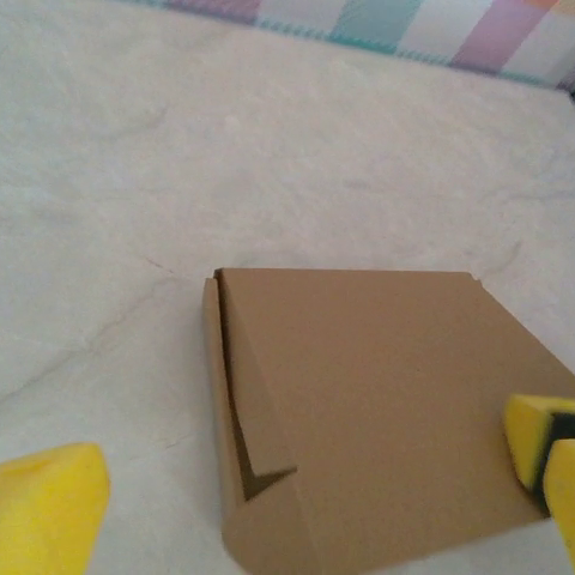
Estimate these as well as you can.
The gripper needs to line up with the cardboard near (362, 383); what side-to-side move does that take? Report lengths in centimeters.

right: 1.8

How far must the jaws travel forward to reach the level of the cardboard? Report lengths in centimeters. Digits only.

11.3

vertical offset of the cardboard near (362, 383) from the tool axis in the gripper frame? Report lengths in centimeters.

down: 6.6

